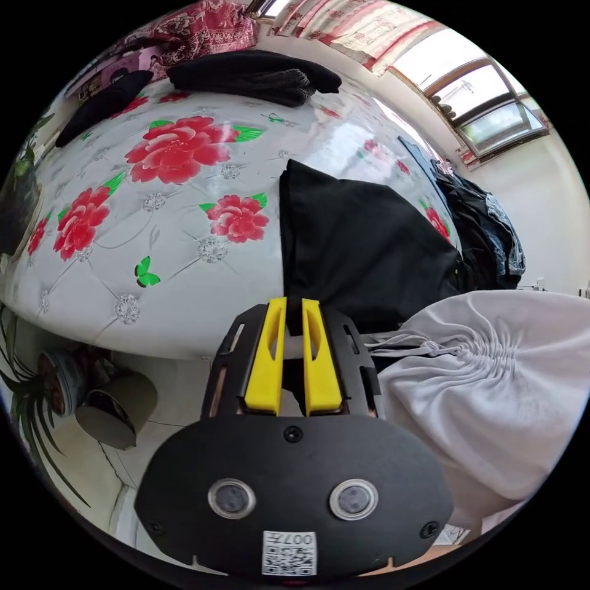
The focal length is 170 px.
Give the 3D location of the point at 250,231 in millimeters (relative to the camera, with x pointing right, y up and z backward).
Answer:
(-65, 96, -229)

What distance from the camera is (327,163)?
0.322 m

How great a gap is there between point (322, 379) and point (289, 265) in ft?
0.618

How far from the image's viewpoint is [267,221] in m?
0.242

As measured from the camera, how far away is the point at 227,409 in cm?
5.6

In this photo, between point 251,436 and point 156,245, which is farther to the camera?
point 156,245

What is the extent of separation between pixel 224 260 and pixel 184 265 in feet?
0.173

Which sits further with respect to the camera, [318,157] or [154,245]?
[318,157]

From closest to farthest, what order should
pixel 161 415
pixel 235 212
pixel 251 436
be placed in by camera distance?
pixel 251 436 < pixel 235 212 < pixel 161 415

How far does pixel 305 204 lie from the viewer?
0.851ft

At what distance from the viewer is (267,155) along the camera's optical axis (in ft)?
0.862

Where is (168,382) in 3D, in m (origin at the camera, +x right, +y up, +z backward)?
(-0.794, -0.515, -0.820)

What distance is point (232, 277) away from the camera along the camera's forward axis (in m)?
0.207

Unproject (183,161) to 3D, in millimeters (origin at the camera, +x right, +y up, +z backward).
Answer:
(-194, 235, -200)

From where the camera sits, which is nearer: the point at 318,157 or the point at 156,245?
the point at 156,245

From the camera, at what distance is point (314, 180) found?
0.904 feet

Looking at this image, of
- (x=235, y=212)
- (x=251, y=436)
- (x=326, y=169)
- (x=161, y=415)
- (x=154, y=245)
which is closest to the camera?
(x=251, y=436)

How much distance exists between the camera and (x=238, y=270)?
21.2 centimetres

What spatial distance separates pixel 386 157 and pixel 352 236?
1.714 ft

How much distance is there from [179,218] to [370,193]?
367 mm

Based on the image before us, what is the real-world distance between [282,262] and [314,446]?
0.219 meters

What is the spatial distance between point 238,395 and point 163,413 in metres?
1.269

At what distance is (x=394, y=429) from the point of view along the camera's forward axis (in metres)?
0.044
